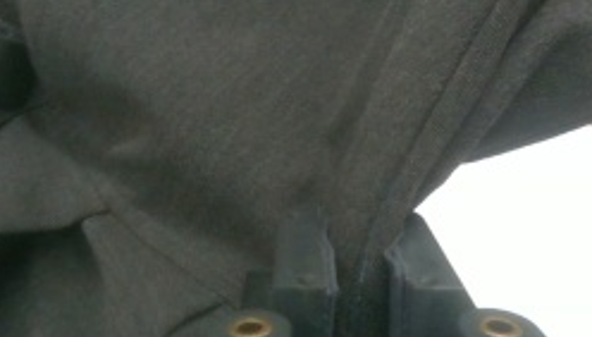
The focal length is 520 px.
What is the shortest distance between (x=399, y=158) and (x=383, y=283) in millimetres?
22

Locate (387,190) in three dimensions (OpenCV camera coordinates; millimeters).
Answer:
(16, 4, 91)

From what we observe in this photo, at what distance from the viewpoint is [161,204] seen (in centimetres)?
14.3

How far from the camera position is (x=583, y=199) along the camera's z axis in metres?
0.28

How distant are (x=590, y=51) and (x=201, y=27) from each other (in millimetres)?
78

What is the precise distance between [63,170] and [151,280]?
0.05m

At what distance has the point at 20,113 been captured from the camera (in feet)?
0.54

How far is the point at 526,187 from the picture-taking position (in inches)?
11.15

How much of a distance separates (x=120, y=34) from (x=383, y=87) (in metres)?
0.07

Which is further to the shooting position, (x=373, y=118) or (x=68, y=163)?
(x=68, y=163)

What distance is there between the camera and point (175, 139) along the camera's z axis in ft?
0.41

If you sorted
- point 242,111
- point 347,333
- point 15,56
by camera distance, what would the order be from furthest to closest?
point 15,56, point 242,111, point 347,333

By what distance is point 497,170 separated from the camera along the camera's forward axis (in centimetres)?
29.1

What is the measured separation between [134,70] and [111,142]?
3.0cm

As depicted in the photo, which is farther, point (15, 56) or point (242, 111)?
point (15, 56)

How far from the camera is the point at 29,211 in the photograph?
6.23 inches

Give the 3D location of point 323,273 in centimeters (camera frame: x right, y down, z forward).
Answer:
(0.4, 1.6, 7.9)

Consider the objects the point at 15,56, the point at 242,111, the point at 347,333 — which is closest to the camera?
the point at 347,333

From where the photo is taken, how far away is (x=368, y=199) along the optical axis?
0.09 metres

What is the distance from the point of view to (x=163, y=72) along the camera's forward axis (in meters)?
0.12

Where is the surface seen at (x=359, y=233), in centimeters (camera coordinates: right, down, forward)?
(1.1, 1.2, 9.2)

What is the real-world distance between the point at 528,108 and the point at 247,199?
6.2 cm

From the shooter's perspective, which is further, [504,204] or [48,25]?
[504,204]
